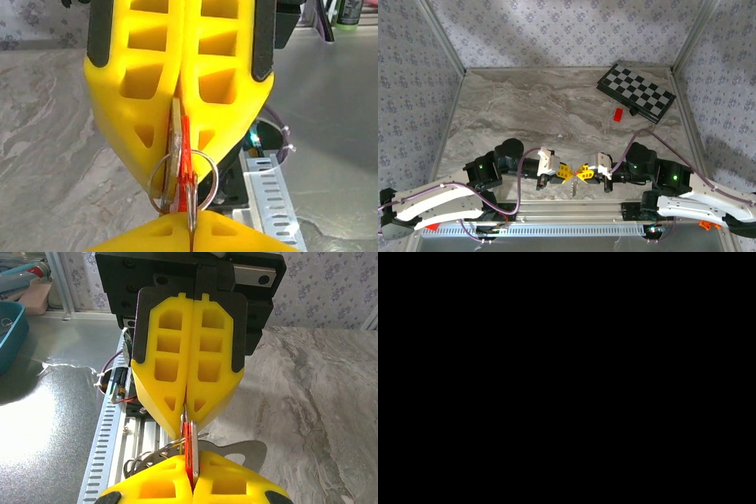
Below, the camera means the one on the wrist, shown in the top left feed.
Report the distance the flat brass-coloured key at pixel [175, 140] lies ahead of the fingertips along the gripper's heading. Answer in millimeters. 11
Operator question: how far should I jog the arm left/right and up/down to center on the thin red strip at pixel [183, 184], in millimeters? left: 1, up: 11
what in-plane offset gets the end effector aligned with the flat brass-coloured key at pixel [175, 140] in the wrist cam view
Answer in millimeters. left: 3, up: 20
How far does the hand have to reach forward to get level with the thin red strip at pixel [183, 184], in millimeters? 6
